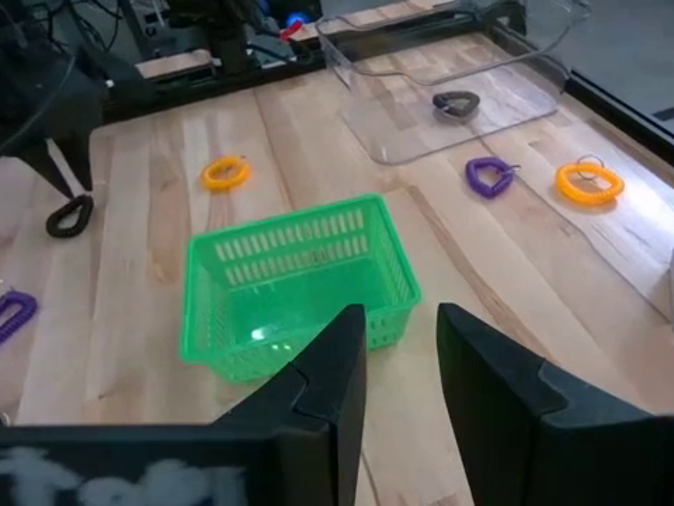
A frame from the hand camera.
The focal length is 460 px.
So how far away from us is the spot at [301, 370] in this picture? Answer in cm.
7.2 centimeters
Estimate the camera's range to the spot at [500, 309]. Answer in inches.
13.1 inches
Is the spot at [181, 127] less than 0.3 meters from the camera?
no
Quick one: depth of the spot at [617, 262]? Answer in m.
0.346 meters
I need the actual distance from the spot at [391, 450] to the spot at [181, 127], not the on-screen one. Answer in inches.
19.0 inches
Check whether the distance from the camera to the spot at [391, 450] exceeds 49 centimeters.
no
